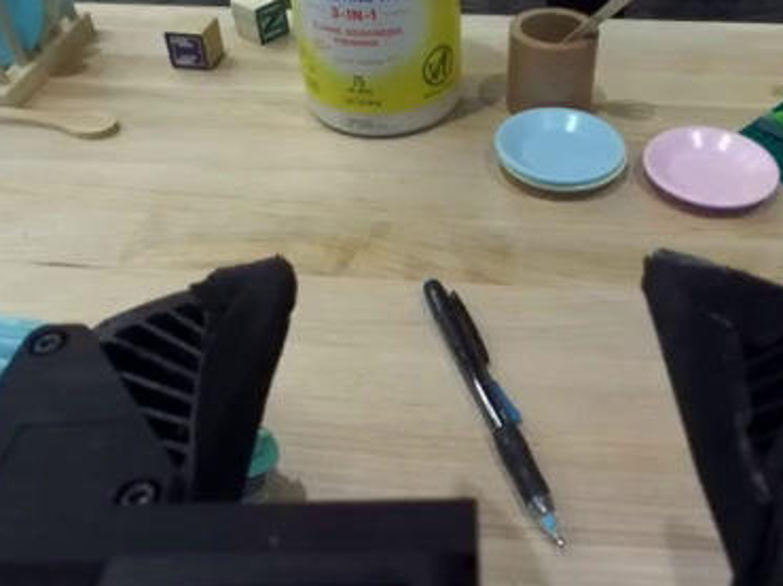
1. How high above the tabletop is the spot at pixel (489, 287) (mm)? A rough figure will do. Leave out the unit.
0
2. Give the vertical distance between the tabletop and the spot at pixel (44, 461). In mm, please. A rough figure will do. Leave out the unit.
204
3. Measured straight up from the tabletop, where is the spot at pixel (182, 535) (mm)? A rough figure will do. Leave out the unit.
210
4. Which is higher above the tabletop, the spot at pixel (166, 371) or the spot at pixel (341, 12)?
spot at pixel (166, 371)
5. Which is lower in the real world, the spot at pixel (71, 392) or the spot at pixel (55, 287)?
spot at pixel (55, 287)
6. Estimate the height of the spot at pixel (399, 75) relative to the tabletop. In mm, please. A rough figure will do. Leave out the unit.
46
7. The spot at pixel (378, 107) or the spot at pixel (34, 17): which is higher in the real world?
spot at pixel (34, 17)
